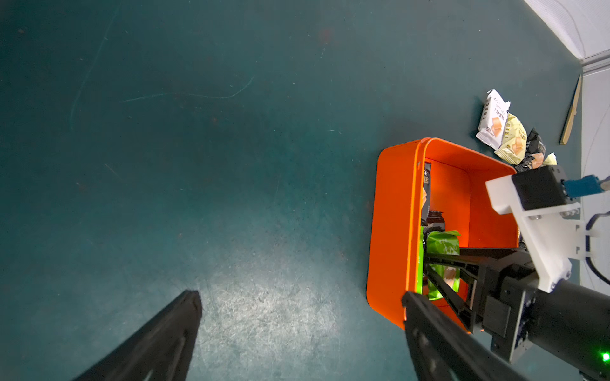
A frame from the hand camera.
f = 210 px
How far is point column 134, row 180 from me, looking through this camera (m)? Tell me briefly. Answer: The estimated depth of point column 134, row 180 from the camera is 0.160 meters.
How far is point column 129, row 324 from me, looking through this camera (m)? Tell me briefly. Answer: The estimated depth of point column 129, row 324 from the camera is 0.155 meters.
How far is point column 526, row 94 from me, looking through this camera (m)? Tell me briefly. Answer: The estimated depth of point column 526, row 94 from the camera is 0.398 meters.
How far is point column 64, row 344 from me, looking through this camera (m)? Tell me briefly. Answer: The estimated depth of point column 64, row 344 from the camera is 0.142 meters.
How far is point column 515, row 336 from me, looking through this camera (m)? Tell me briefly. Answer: The estimated depth of point column 515, row 336 from the camera is 0.166 meters.
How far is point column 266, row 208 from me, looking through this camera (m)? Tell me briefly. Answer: The estimated depth of point column 266, row 208 from the camera is 0.198 meters.
